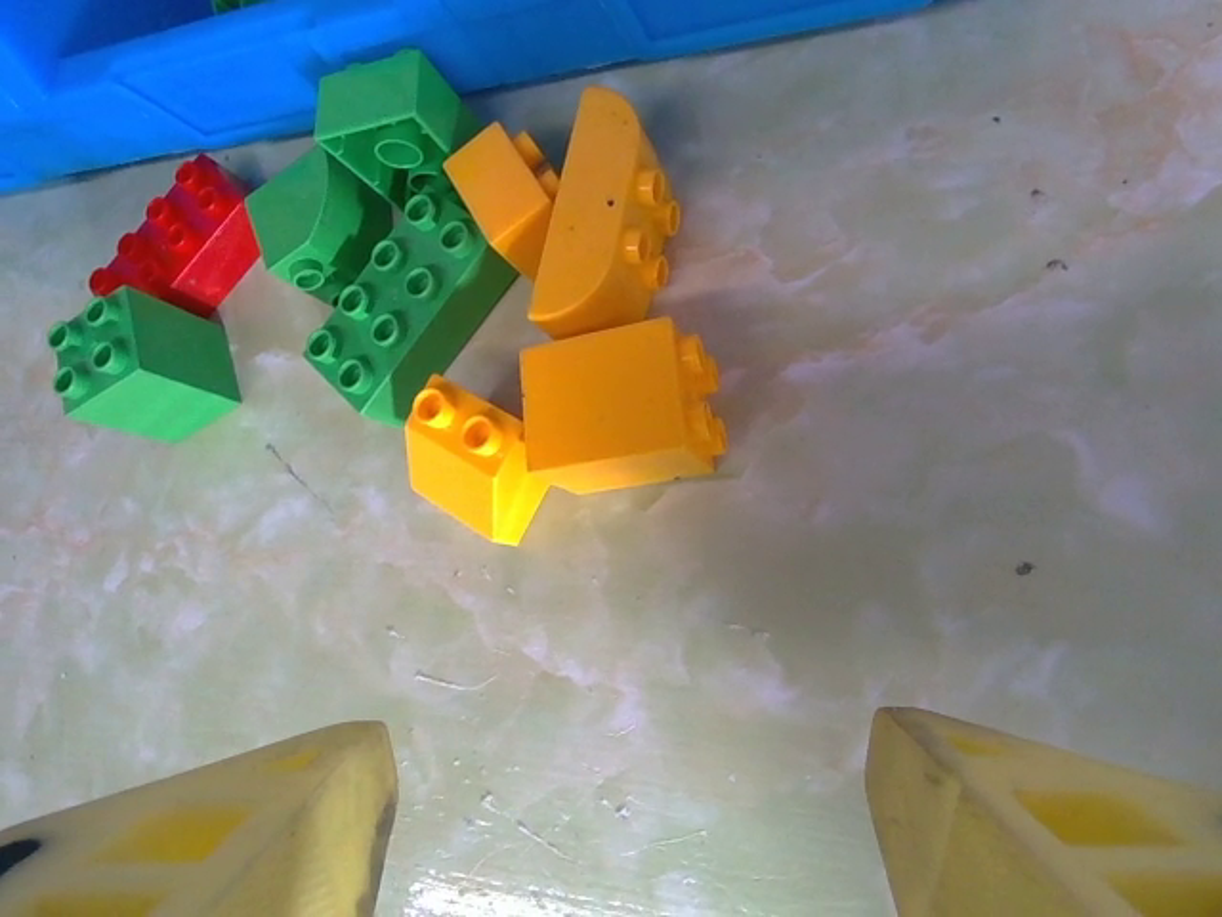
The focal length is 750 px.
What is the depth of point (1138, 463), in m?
0.161
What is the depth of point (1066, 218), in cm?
17.5
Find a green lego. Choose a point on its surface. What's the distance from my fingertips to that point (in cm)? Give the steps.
Where the fingertips would meet: pixel (630, 751), depth ≈ 9.3 cm
Green lego: pixel (146, 367), depth ≈ 21.8 cm
Ahead = object depth − fingertip depth = 21.8 − 9.3 = 12.5 cm
Right of the fingertips ≈ -14.1 cm
Down from the fingertips ≈ -6.4 cm
Straight-line distance = √(ahead² + right² + down²) = √(12.5² + (-14.1)² + (-6.4)²) = 19.9 cm
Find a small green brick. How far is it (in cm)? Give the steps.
Location: (392, 119)
Edge pixels: (342, 161), (439, 74)
Apparent size = √((439 − 342)² + (161 − 74)²) = 130 px
Real size ≈ 3.6 cm
Depth = focal length × real size ÷ apparent size = 750 × 3.6 ÷ 130 = 20.8 cm
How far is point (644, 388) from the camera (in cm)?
16.9
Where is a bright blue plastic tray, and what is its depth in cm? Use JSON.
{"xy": [107, 81], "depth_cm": 21.8}
